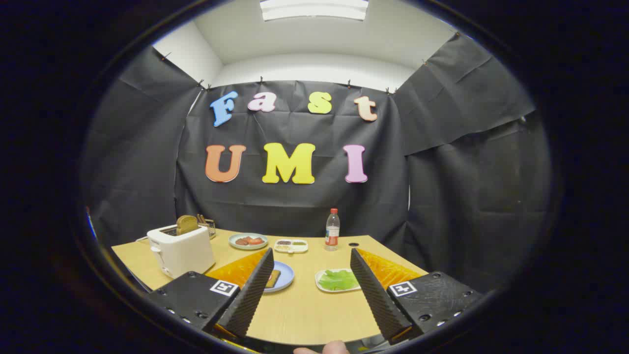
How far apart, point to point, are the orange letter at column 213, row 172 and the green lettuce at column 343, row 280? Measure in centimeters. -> 112.5
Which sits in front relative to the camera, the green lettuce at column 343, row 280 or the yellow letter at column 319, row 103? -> green lettuce
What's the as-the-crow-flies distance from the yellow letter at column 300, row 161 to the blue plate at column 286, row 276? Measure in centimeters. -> 84.6
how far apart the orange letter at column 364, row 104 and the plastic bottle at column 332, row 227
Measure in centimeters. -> 110.3
